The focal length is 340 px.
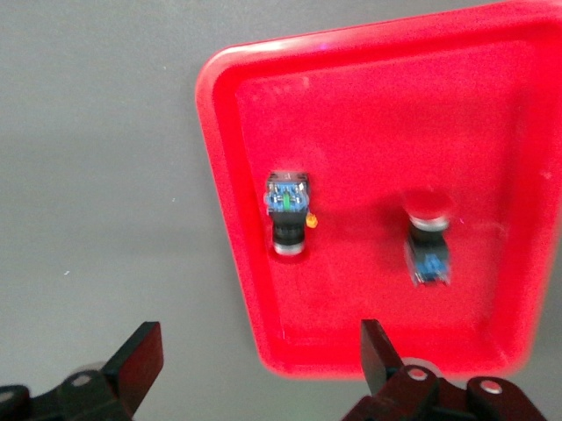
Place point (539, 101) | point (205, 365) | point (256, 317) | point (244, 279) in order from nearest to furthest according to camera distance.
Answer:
1. point (539, 101)
2. point (244, 279)
3. point (256, 317)
4. point (205, 365)

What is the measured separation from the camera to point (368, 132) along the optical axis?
27.6 cm

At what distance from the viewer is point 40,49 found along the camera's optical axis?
0.899 ft

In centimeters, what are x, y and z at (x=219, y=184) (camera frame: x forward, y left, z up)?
(28.5, 5.3, 2.5)

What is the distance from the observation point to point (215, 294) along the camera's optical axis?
372 mm

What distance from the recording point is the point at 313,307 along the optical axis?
1.198 ft

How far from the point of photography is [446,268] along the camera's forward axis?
281mm

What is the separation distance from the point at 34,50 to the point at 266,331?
1.080 ft

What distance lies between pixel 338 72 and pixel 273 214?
12.2 centimetres

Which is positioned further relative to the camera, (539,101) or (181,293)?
(181,293)

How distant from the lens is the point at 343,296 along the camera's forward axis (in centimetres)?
35.4

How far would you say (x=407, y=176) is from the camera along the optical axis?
0.289m

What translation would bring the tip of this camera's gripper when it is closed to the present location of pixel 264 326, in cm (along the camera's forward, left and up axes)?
(19.4, 1.0, -5.6)

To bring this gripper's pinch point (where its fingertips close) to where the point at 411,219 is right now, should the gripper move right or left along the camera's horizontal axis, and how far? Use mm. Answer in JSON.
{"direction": "right", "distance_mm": 114}

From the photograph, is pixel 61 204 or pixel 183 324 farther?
pixel 183 324

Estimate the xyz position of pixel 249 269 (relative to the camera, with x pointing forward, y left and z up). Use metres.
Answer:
(0.323, 0.032, -0.053)

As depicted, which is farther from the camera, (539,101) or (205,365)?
(205,365)

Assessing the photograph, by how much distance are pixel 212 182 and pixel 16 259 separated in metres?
0.259

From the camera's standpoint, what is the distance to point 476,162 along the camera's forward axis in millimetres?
276

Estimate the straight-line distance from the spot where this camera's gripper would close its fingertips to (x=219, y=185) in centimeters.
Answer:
15.5

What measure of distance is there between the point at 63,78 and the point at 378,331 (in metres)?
0.311

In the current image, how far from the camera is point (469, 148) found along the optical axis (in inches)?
10.70

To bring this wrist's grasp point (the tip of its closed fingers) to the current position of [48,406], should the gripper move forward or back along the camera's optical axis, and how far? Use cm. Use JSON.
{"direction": "back", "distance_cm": 6.4}

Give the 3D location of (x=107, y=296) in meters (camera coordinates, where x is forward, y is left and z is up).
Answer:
(0.392, 0.204, -0.096)

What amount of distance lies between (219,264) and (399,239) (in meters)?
0.180

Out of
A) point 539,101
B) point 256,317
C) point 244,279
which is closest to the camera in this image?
point 539,101

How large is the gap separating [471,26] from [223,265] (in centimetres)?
28.8
